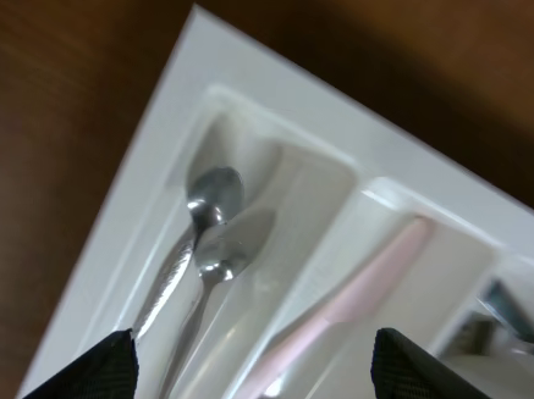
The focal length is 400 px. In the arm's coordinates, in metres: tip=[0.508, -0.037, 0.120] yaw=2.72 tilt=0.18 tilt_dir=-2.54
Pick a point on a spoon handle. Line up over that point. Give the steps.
Spoon handle: pixel (192, 321)
Spot straight below the gripper: (234, 210)
Error right in the image: about -0.025 m
Error up in the image: about -0.073 m
Image right, in the arm's axes = (cos(yaw), sin(yaw)) = (cos(2.72), sin(2.72)) = (-0.912, 0.409)
Image up, in the arm's axes = (-sin(yaw), cos(yaw)) = (-0.409, -0.912)
Move = error right * image right + error up * image up = -0.025 * (-0.912, 0.409) + (-0.073) * (-0.409, -0.912) = (0.053, 0.056) m
New position = tip + move = (0.508, -0.037) + (0.053, 0.056) = (0.561, 0.019) m
Length of the move = sqrt(0.053^2 + 0.056^2) = 0.077 m
Lined up before the move (within 0.02 m)? 0.077 >= 0.02, so no
